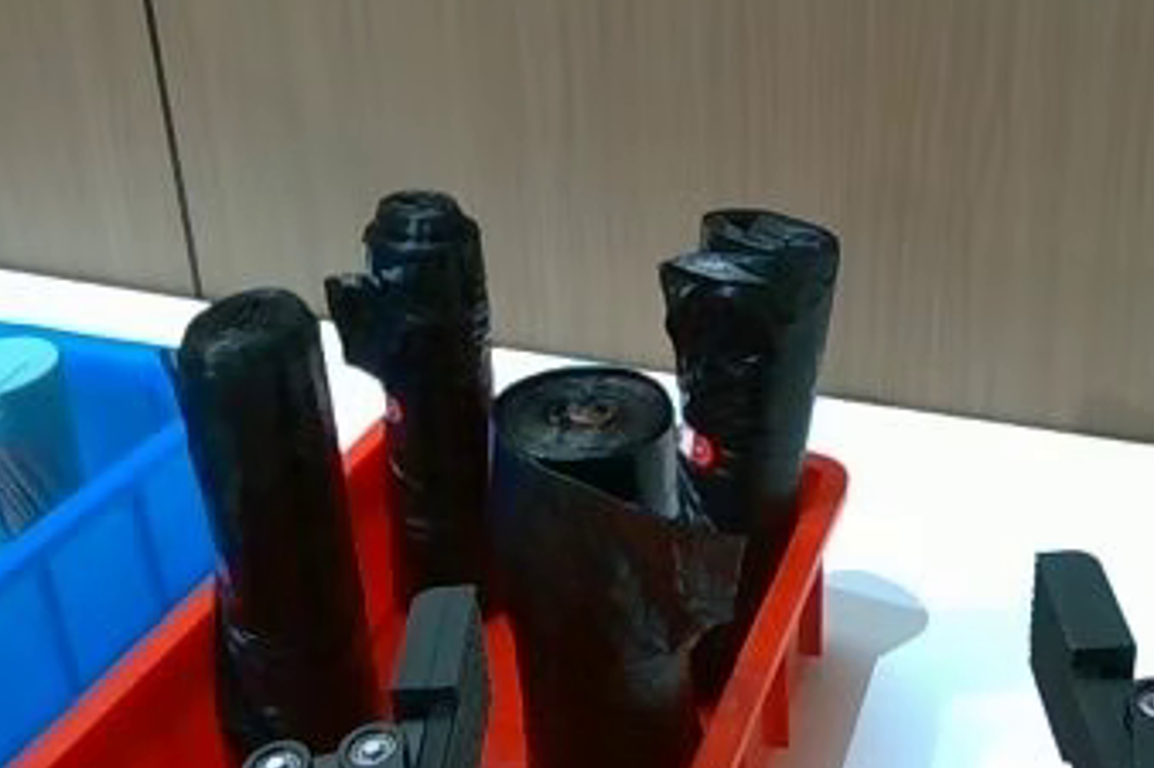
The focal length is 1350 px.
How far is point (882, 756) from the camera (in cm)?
44.4
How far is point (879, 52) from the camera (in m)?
0.592
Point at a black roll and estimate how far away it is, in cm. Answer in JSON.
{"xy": [250, 390], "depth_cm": 36.2}
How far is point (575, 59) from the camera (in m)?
0.639
